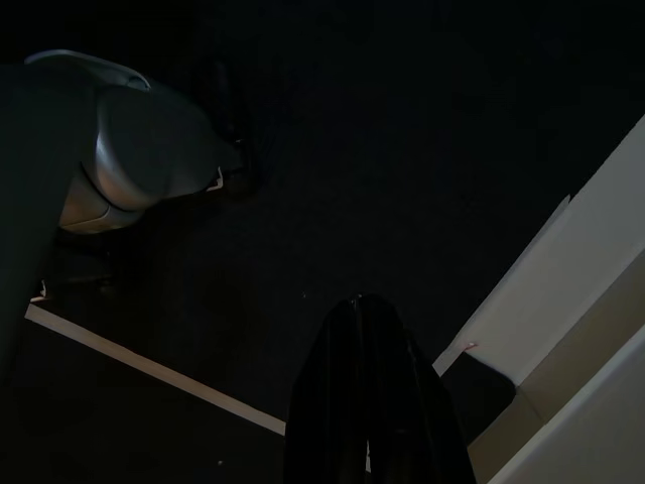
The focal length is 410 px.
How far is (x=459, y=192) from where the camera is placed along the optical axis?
2.017 feet

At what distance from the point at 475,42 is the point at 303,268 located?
1.332 feet

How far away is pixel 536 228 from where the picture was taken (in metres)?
0.631

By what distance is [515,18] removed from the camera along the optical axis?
0.556m

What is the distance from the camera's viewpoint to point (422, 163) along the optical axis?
60.2 cm

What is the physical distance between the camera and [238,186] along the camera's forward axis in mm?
602

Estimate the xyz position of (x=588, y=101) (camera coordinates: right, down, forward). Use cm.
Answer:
(38.6, -19.5, 59.0)

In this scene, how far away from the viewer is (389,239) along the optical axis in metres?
0.632

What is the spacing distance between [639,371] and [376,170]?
0.449 m

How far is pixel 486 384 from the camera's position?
69.5 cm

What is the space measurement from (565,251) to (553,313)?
0.104 m

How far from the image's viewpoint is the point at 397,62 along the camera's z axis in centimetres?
56.5

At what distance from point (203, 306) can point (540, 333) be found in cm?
55.5

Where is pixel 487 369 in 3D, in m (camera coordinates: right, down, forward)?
(0.280, 0.227, 0.690)

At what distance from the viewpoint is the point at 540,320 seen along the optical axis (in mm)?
668

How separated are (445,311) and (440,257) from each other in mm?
92

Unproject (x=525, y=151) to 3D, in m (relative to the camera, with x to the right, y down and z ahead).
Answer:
(0.301, -0.124, 0.602)

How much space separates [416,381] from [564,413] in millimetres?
660
